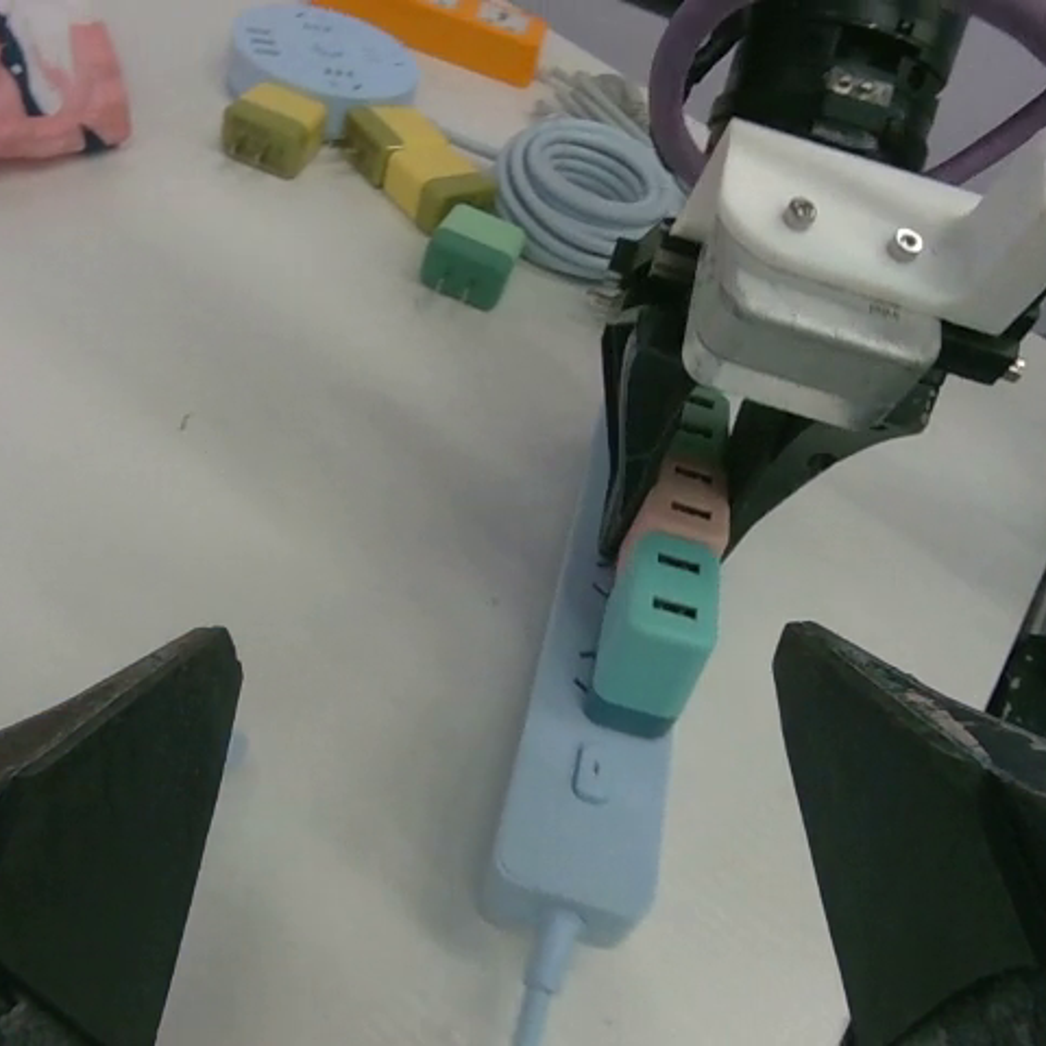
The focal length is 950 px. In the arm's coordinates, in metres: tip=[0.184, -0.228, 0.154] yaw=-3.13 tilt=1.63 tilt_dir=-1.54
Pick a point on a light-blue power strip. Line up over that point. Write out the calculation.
Light-blue power strip: at (569, 877)
Where the gripper would land: (365, 954)
Gap right in the picture: about 0.045 m
Gap up in the picture: about 0.010 m
Picture right, in the arm's axes = (cos(yaw), sin(yaw)) = (cos(-3.13), sin(-3.13)) = (-1.000, -0.012)
Picture up, in the arm's axes = (-sin(yaw), cos(yaw)) = (0.012, -1.000)
Move = gap right * picture right + gap up * picture up = 0.045 * (-1.000, -0.012) + 0.010 * (0.012, -1.000) = (-0.045, -0.011) m
Target = tip + move = (0.184, -0.228) + (-0.045, -0.011) = (0.139, -0.239) m
Length of the move = sqrt((-0.045)^2 + (-0.011)^2) = 0.046 m
Lined up already (within 0.02 m)? 0.046 >= 0.02, so no
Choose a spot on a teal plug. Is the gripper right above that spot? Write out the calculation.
Teal plug: at (473, 249)
Where the gripper would land: (365, 954)
Gap right in the picture: about 0.013 m
Gap up in the picture: about 0.309 m
Picture right, in the arm's axes = (cos(yaw), sin(yaw)) = (cos(-3.13), sin(-3.13)) = (-1.000, -0.012)
Picture up, in the arm's axes = (-sin(yaw), cos(yaw)) = (0.012, -1.000)
Move = gap right * picture right + gap up * picture up = 0.013 * (-1.000, -0.012) + 0.309 * (0.012, -1.000) = (-0.009, -0.309) m
Target = tip + move = (0.184, -0.228) + (-0.009, -0.309) = (0.175, -0.537) m
Length of the move = sqrt((-0.009)^2 + (-0.309)^2) = 0.309 m
Lined up (within 0.02 m)? 0.309 >= 0.02, so no
